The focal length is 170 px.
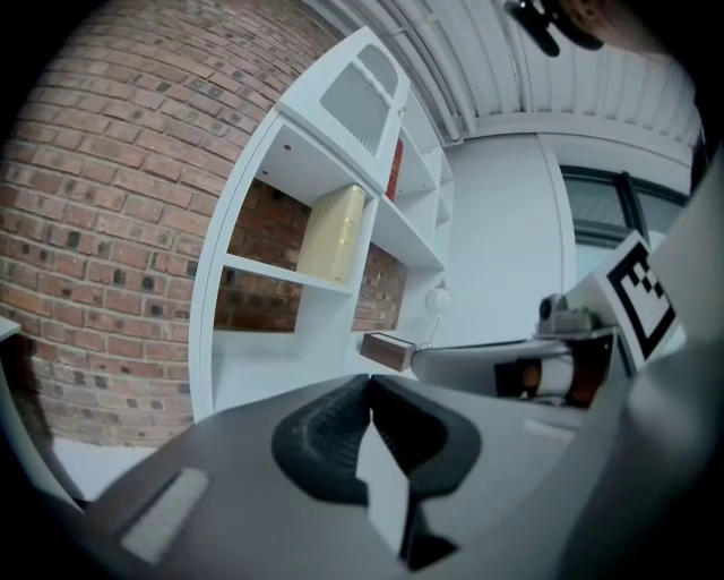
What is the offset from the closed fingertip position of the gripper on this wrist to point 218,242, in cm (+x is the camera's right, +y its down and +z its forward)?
(-19.7, -11.4, 6.6)

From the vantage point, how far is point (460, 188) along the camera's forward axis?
1157 millimetres

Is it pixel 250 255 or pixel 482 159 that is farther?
pixel 482 159

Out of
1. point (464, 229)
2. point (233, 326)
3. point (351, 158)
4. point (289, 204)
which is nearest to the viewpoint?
point (351, 158)

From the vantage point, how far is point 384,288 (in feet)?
3.28

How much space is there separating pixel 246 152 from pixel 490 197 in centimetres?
146.9

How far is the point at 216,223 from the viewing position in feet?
0.56

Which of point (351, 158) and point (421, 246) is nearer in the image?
point (351, 158)

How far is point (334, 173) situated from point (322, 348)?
413 millimetres

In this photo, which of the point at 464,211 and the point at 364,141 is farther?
the point at 464,211

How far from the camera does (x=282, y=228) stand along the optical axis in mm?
517

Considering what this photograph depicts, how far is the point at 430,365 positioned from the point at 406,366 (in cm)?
57.3

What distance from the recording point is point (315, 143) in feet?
0.81

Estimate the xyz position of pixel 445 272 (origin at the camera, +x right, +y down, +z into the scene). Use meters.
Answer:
(0.480, -0.106, 0.977)

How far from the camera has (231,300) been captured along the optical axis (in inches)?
16.74

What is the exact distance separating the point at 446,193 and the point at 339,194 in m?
0.93

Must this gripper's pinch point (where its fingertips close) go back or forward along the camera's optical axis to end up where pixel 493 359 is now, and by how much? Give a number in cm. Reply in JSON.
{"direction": "back", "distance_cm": 3.6}

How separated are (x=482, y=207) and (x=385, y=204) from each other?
105.6cm

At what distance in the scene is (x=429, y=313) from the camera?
96.8 cm

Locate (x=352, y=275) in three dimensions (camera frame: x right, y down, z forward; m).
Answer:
(-0.031, -0.033, 0.390)

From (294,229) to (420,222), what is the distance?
55.8cm

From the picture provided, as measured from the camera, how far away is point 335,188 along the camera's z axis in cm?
38.0

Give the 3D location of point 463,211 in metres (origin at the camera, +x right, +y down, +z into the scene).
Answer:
(0.696, -0.564, 1.063)

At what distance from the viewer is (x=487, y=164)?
106.3 cm

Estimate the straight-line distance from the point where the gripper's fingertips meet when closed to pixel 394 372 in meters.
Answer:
0.54

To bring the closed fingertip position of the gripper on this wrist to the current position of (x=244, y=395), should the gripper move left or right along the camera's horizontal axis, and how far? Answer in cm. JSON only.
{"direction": "left", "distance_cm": 23.8}

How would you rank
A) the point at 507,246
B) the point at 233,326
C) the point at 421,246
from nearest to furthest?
the point at 233,326
the point at 421,246
the point at 507,246
